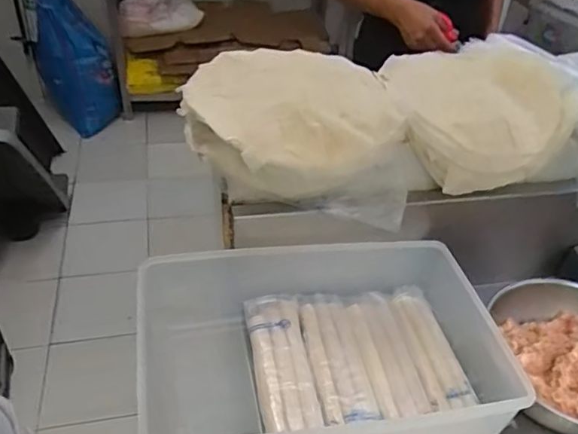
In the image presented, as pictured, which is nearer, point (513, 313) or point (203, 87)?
point (203, 87)

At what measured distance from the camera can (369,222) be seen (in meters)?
0.66

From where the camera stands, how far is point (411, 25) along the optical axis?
1.27m

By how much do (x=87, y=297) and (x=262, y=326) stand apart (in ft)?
5.02

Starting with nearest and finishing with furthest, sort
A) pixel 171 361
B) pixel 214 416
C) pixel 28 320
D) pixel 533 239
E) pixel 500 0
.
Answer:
pixel 214 416
pixel 171 361
pixel 533 239
pixel 500 0
pixel 28 320

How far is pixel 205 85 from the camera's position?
2.116 feet

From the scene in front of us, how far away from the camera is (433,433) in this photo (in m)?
0.50

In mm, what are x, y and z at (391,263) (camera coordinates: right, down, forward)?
(135, 61, 702)

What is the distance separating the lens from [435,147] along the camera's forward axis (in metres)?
0.64

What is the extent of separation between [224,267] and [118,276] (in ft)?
5.06

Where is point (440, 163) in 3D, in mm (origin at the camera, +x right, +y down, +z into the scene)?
(182, -64, 645)

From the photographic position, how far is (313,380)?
61.2cm

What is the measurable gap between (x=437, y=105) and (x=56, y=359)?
1.63m

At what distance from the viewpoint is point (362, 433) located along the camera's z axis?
0.48 metres

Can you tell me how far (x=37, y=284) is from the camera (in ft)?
6.80

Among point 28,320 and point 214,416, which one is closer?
point 214,416

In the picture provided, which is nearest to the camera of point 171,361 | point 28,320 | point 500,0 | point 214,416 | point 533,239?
point 214,416

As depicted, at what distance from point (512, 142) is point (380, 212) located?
0.600 ft

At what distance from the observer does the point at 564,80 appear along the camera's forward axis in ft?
2.28

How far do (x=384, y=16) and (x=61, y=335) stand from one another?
4.695ft

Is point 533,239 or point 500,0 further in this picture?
point 500,0

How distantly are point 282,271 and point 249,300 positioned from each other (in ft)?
0.19

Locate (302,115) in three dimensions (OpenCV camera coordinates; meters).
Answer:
(0.015, -0.107, 0.589)
